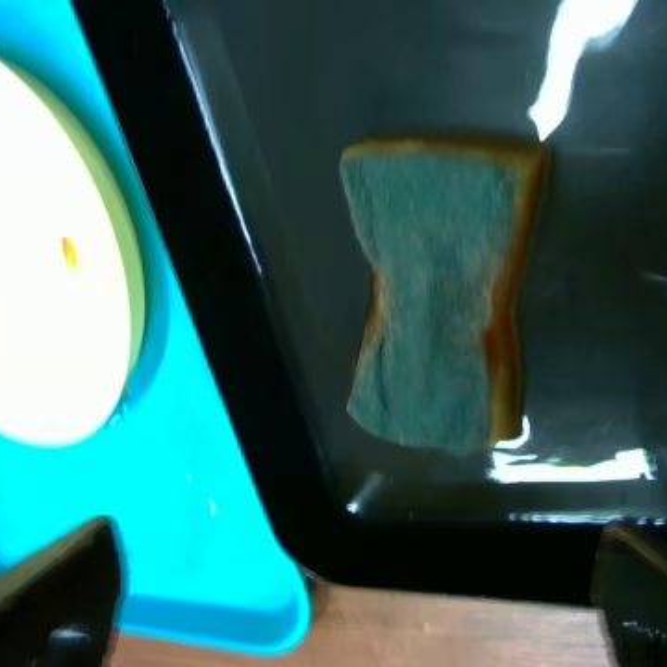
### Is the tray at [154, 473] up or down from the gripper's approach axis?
down

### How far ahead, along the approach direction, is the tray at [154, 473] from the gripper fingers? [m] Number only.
0.177

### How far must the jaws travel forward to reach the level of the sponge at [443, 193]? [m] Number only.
0.092

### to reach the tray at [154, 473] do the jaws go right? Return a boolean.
false

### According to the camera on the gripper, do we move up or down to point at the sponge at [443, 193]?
up

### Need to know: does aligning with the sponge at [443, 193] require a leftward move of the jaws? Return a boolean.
false

